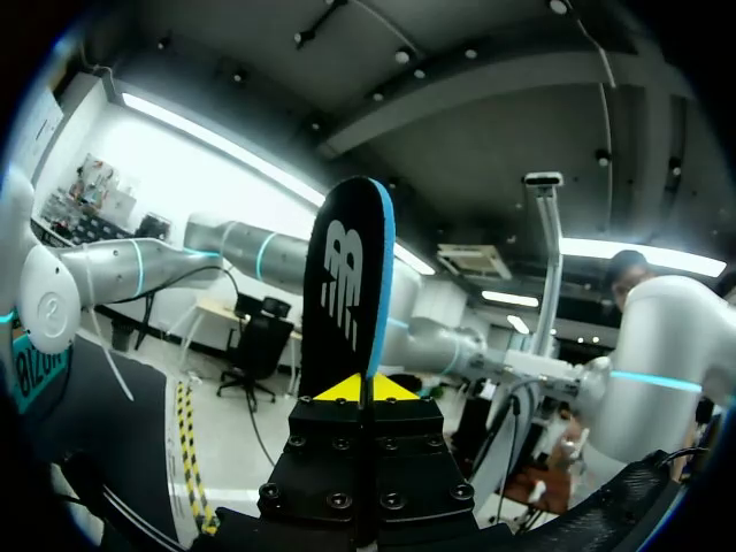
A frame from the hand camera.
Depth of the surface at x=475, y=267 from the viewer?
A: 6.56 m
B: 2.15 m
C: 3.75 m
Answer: C
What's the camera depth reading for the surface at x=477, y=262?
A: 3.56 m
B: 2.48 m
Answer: A
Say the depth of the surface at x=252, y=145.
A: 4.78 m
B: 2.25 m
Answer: B
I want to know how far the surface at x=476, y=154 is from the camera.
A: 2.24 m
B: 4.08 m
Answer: A
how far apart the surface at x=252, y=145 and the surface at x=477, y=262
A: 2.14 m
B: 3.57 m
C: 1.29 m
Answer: B
